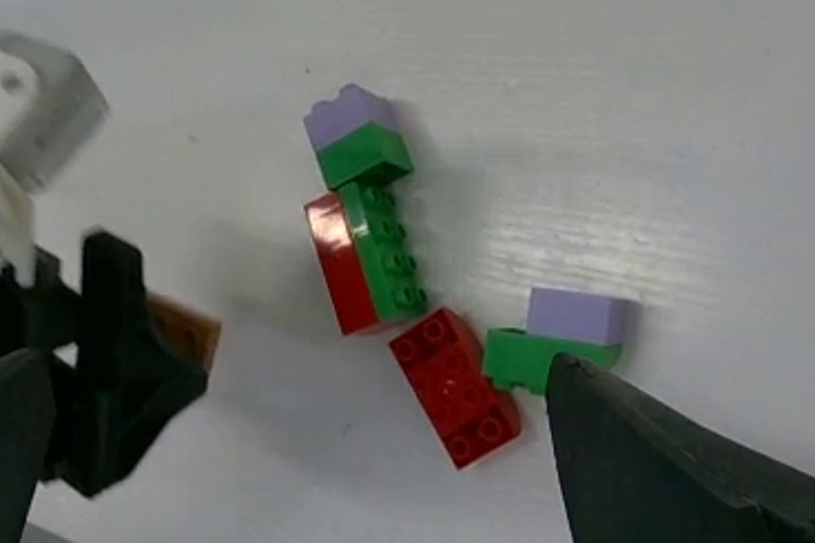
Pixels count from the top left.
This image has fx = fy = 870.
Q1. In gripper-forward terms, how far away is the small green brick at (x=370, y=156) from the tips? Round it.
A1. 20 centimetres

Q2. State the lateral offset of the small green brick at (x=370, y=156) with respect to the gripper tips. Round it.
A2. right 2 centimetres

